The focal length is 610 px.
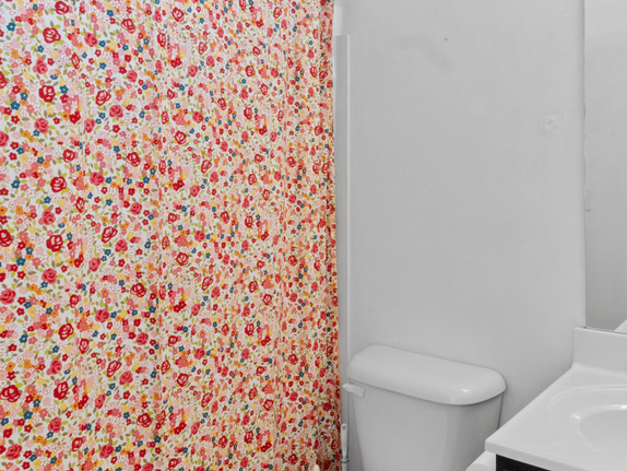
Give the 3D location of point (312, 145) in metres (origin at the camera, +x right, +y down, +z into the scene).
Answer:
(0.00, -0.30, 2.02)

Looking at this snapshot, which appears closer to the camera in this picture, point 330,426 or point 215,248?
point 215,248

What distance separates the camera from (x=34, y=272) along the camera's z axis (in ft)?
4.65

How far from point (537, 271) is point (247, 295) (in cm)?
84

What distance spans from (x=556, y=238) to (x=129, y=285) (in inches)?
43.2

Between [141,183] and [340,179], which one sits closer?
[141,183]

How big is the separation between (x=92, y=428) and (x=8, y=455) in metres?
0.18

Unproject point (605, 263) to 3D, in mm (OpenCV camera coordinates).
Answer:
(761, 77, 1520)

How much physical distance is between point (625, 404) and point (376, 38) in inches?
51.2

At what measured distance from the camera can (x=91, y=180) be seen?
149 cm

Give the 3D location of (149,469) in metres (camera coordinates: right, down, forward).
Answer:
(-0.39, 0.57, 1.67)

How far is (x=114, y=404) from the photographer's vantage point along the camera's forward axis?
1585 millimetres

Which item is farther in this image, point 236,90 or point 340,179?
point 340,179

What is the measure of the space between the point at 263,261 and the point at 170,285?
0.32 metres

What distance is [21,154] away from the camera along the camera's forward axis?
1.38 m

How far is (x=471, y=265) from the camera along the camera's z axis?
1788mm

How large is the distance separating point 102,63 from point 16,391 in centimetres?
73

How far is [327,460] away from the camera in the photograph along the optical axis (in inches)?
86.7

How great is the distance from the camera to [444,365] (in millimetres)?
1819

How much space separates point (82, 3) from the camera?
145cm

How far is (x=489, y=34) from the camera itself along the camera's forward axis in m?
1.67
